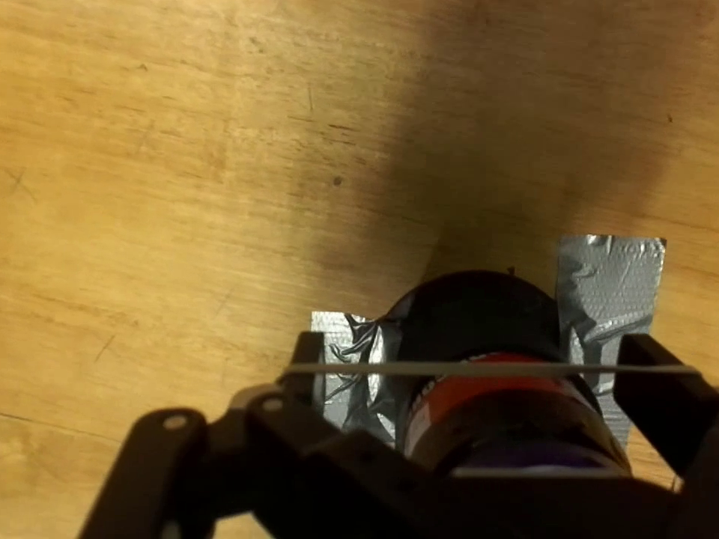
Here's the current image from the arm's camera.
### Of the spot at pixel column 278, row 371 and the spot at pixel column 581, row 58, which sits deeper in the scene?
spot at pixel column 278, row 371

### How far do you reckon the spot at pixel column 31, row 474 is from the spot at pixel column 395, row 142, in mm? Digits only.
265

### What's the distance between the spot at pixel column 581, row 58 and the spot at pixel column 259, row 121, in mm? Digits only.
144

